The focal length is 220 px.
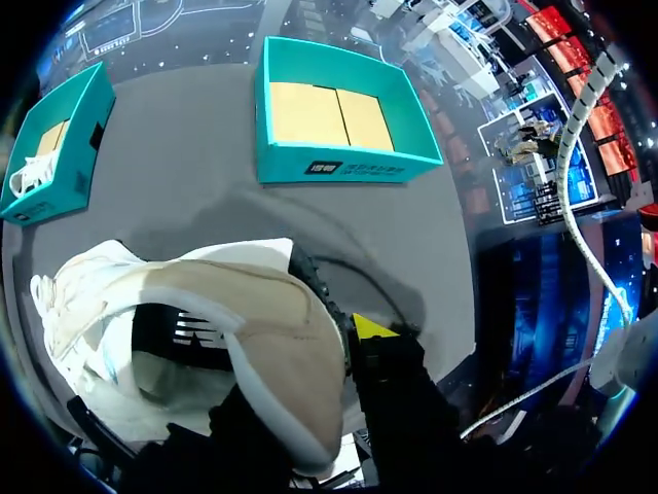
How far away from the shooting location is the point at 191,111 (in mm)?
341

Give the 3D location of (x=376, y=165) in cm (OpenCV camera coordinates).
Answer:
(8.1, -13.4, 38.8)

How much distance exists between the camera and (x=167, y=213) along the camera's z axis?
306 mm

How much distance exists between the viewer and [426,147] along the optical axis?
448 mm

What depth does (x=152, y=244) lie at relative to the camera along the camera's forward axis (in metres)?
0.287

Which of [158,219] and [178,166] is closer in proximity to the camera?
[158,219]

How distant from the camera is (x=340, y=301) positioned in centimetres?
42.1

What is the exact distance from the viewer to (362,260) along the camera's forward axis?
45.6 centimetres

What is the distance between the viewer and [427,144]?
0.443 metres

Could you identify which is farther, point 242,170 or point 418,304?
point 418,304

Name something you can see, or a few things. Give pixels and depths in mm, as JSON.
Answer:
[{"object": "shoe", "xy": [195, 310], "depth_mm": 64}]

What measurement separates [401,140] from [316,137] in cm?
22.9

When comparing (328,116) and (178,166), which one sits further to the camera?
(328,116)

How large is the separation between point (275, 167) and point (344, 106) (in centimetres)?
30.7

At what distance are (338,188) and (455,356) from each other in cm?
63.6

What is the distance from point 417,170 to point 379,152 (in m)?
0.146

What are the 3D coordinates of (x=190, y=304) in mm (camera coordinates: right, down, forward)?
(-52, 24, 64)

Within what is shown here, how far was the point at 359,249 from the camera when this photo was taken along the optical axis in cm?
45.6
